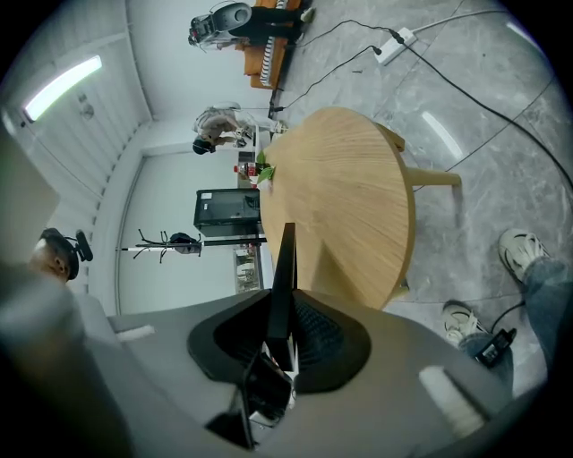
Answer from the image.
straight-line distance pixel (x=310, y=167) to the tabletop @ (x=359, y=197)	13 centimeters
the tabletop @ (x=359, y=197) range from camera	13 centimeters
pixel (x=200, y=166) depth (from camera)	200 centimeters
